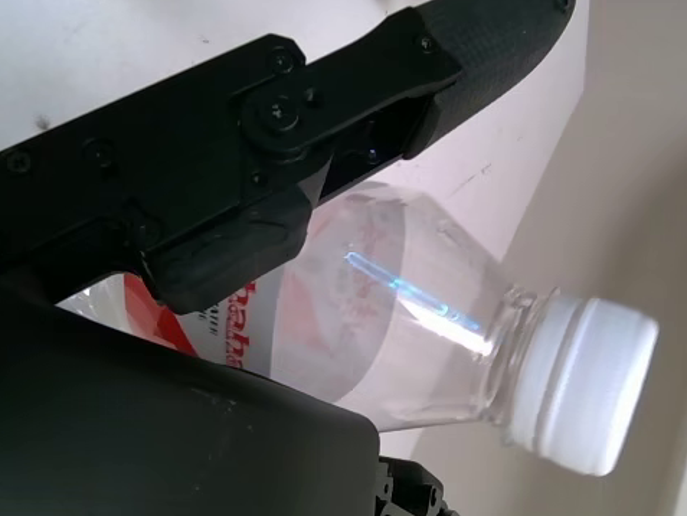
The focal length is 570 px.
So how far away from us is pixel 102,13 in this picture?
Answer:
approx. 17.3 cm
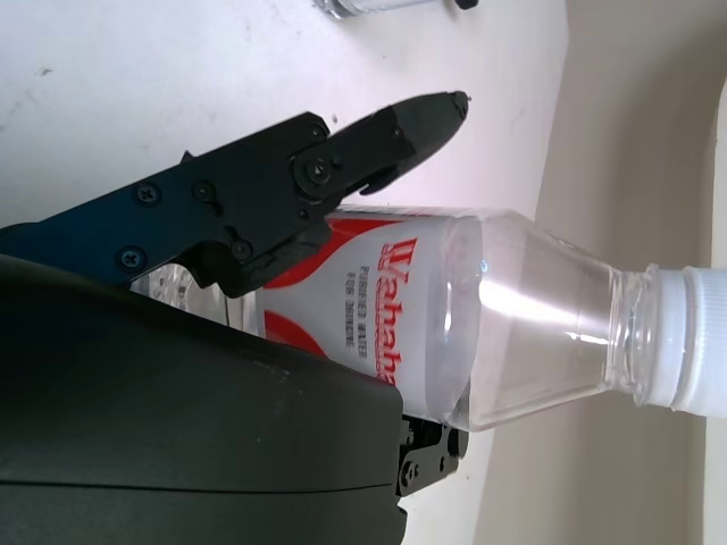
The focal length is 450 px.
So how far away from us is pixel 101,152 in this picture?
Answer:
approx. 14.3 cm
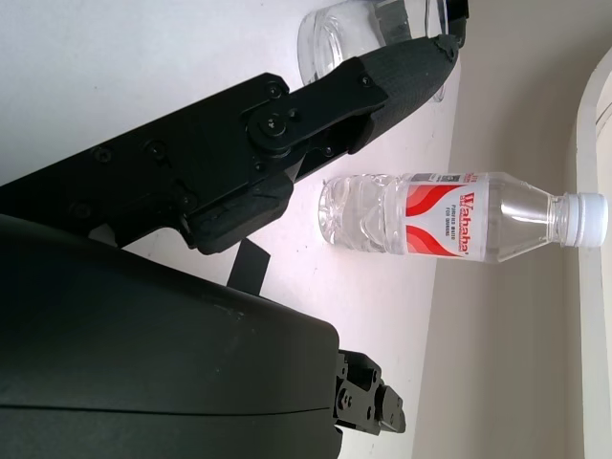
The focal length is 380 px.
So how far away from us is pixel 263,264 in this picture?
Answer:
approx. 21.0 cm
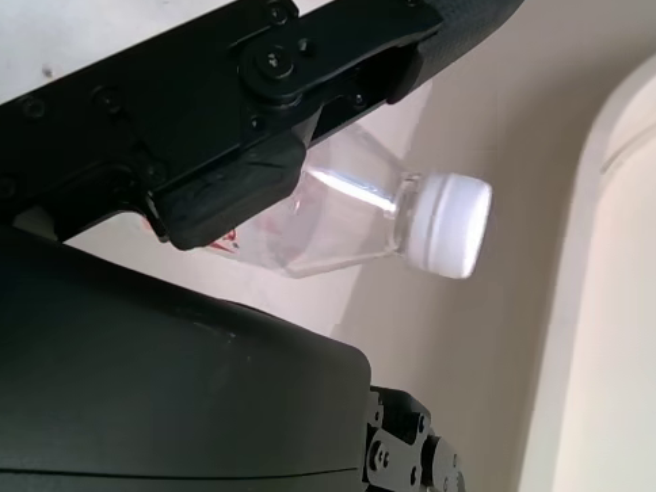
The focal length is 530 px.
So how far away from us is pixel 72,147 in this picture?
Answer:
approx. 7.0 cm
